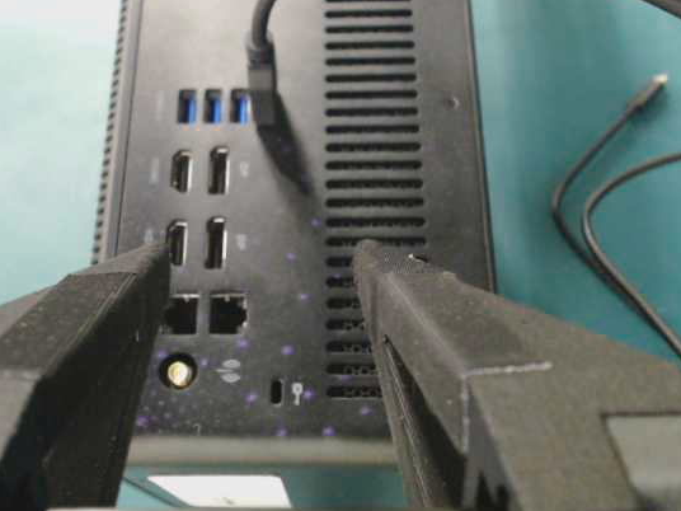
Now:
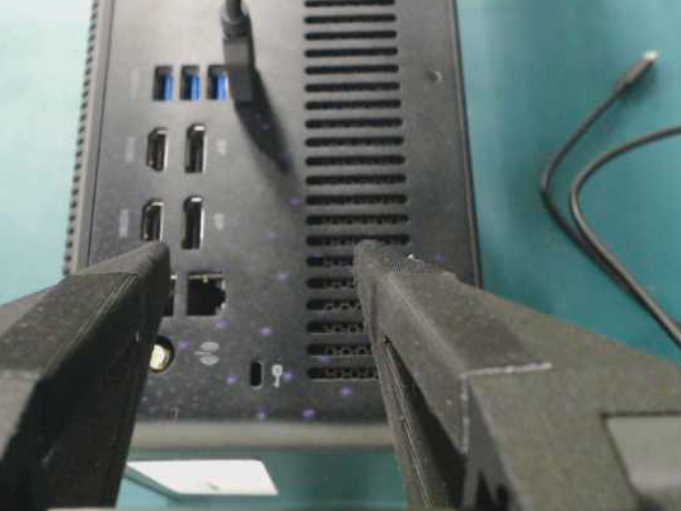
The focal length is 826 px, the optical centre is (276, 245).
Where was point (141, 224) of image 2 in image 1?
[165, 243]
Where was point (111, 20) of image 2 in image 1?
[137, 44]
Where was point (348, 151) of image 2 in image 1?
[367, 175]
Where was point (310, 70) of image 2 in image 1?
[331, 95]
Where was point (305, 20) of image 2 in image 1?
[326, 46]
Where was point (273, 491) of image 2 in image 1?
[289, 505]
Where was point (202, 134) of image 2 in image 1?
[225, 156]
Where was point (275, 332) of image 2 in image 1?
[295, 351]
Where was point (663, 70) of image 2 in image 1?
[674, 93]
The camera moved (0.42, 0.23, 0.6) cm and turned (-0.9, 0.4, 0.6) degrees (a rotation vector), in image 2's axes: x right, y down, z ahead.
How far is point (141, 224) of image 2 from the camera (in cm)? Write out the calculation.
In image 1: (165, 243)
Lens distortion: small
Without the rotation = (165, 243) rotated by (0.9, -0.4, -0.6) degrees = (159, 231)
Parallax in x = 159 − 141 = 18 px
Pixels from centre = 159 − 276 = -117 px
Depth = (focal length × move right − pixels from centre × move ahead) ÷ parallax = (826 × 0.42 − (-117) × 0.6) ÷ 18 = (346.92 − (-70.2)) ÷ 18 = 417.12 ÷ 18 = 23.2 cm
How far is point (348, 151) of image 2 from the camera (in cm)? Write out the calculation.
In image 1: (367, 175)
Lens distortion: small
Without the rotation = (367, 175) rotated by (0.9, -0.4, -0.6) degrees = (360, 161)
Parallax in x = 360 − 348 = 12 px
Pixels from centre = 360 − 276 = 84 px
Depth = (focal length × move right − pixels from centre × move ahead) ÷ parallax = (826 × 0.42 − 84 × 0.6) ÷ 12 = (346.92 − 50.4) ÷ 12 = 296.52 ÷ 12 = 24.7 cm
